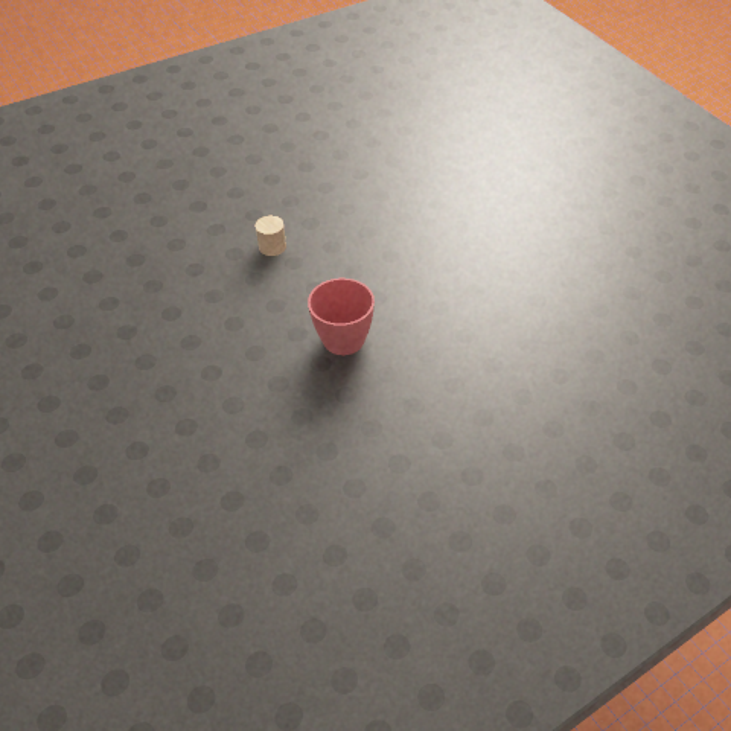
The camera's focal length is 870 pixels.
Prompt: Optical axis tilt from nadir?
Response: about 40°

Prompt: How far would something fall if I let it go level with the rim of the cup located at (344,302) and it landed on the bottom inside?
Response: about 4.2 centimetres

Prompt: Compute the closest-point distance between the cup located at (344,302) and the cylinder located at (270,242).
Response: about 9.6 centimetres

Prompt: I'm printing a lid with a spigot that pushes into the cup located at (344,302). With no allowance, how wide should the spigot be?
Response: about 4.9 centimetres

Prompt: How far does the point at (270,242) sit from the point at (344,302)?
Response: about 10.7 centimetres

